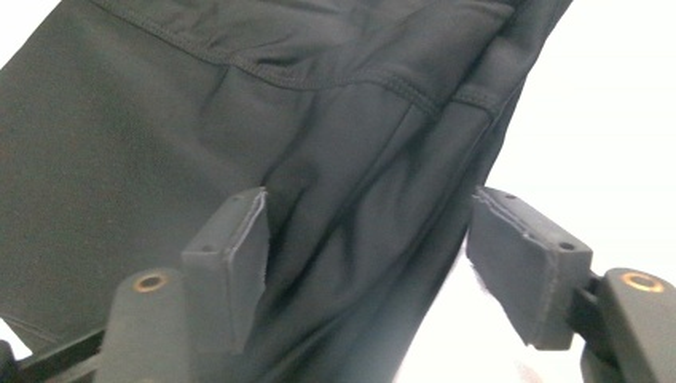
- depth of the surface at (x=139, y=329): 5.6 cm
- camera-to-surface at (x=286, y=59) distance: 17.3 cm
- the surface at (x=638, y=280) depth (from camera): 6.6 cm
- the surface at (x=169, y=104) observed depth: 17.3 cm
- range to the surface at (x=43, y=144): 17.5 cm
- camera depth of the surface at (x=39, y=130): 17.6 cm
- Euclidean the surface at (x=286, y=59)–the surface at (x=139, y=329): 14.7 cm
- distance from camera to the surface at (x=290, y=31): 17.5 cm
